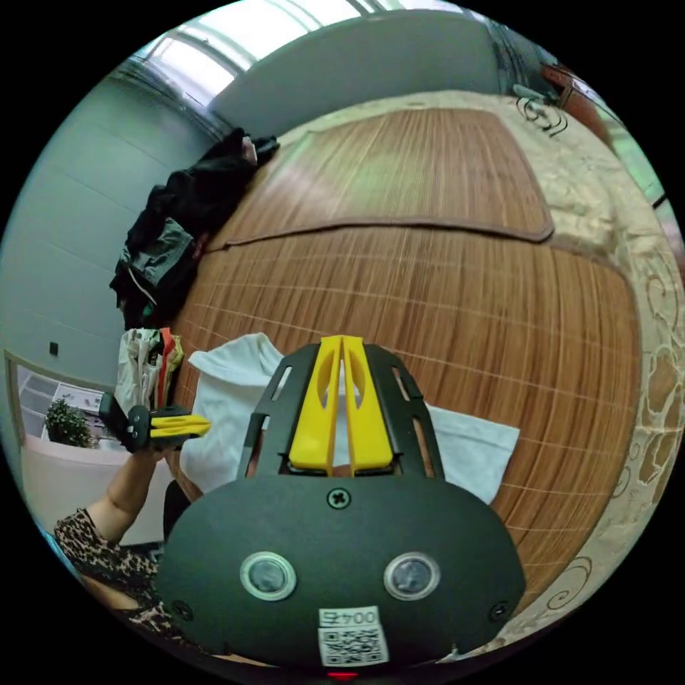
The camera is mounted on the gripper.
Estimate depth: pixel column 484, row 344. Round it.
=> In camera coordinates, pixel column 484, row 344 has a depth of 21 centimeters.
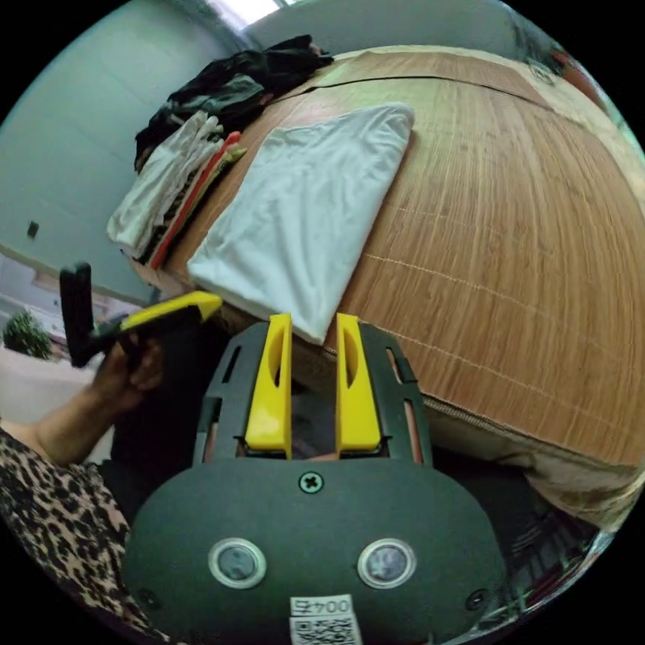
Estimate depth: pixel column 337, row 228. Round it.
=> In camera coordinates, pixel column 337, row 228 has a depth of 26 centimeters.
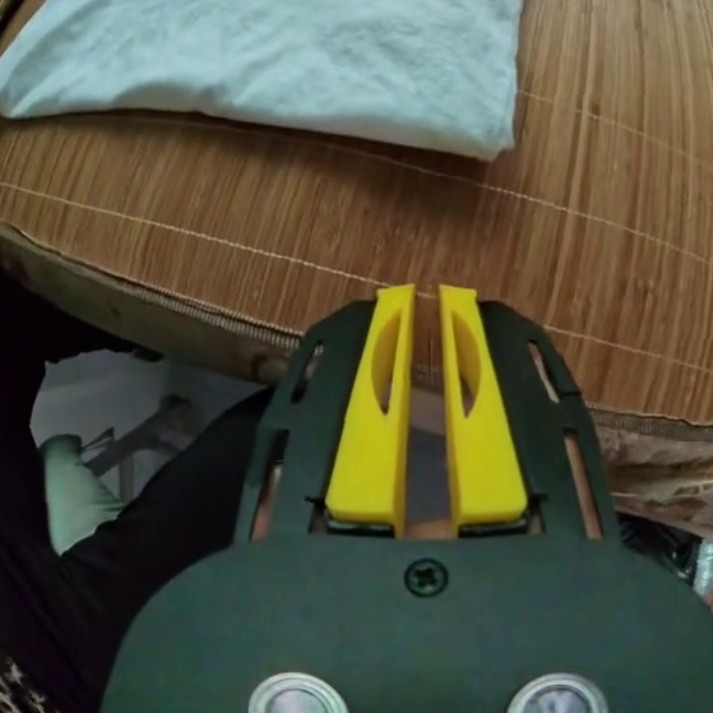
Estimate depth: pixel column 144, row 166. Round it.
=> In camera coordinates, pixel column 144, row 166 has a depth of 23 centimeters.
